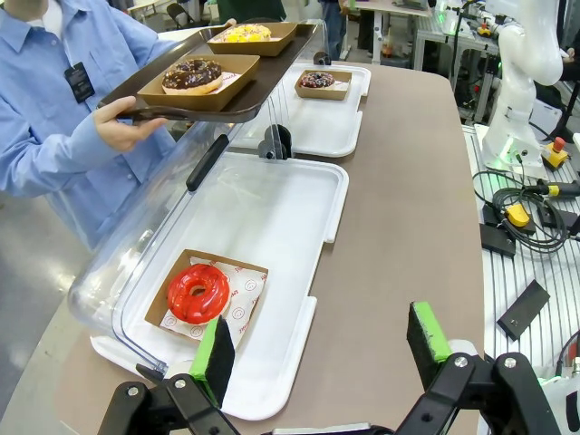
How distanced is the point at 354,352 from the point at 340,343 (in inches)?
0.88

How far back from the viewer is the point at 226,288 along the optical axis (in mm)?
444

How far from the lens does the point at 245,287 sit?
18.45 inches

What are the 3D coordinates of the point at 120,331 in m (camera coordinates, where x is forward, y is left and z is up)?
(0.270, 0.160, -0.103)

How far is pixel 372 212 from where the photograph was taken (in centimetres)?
56.1

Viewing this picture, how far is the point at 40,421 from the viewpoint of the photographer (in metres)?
0.996

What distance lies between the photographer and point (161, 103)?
0.412 metres

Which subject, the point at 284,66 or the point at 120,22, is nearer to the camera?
the point at 284,66

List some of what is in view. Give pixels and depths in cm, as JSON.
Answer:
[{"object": "red donut", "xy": [197, 294], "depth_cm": 44.6}]

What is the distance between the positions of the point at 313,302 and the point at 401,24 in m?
3.001

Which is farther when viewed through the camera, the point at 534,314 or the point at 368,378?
the point at 534,314

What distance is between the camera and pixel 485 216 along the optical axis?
2.308 ft

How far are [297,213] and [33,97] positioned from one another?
1.728 ft

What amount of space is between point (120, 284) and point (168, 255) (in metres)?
0.239

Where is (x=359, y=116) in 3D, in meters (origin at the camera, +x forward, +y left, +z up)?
(0.716, -0.160, 0.242)

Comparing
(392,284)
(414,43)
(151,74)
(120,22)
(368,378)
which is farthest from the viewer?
(414,43)

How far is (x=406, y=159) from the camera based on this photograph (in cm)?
65.1

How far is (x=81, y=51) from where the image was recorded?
474mm
